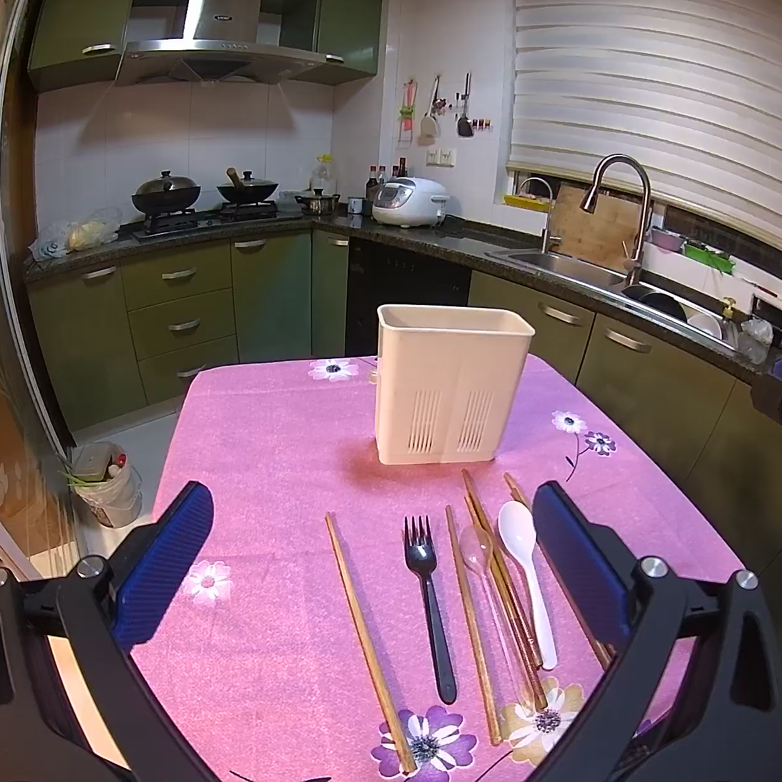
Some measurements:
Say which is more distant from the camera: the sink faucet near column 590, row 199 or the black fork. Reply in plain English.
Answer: Looks like the sink faucet.
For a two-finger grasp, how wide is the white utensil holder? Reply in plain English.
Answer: I'd put it at 13.7cm.
